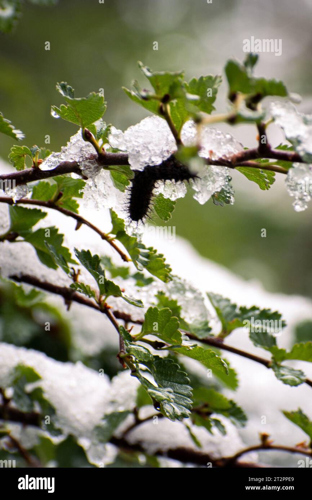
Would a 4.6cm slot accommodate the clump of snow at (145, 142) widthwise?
Yes.
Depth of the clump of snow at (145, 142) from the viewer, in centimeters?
18.6cm.
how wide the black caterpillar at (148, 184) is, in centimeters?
0.7cm.
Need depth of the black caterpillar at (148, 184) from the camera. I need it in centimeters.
19.1cm.
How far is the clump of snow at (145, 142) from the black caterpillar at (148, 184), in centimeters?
1.2cm.
